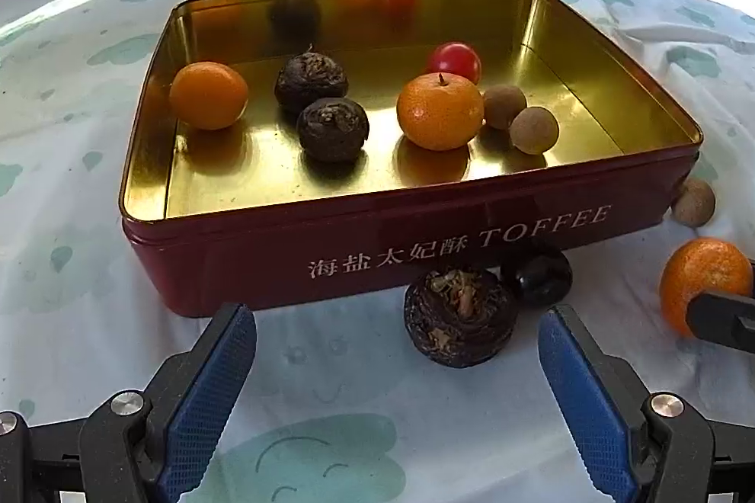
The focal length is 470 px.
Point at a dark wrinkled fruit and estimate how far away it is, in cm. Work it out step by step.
Location: (459, 315)
Edge pixels: (405, 323), (516, 312)
Span in the image = sqrt((516 - 405)^2 + (323 - 312)^2) = 112 px
Real span ≈ 3.7 cm
Distance = focal length * real span / span in the image = 470 * 3.7 / 112 = 15.5 cm
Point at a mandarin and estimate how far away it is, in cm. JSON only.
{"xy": [704, 264], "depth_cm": 14.7}
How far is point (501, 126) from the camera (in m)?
0.24
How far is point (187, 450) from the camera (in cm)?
6.9
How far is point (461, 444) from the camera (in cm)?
13.1
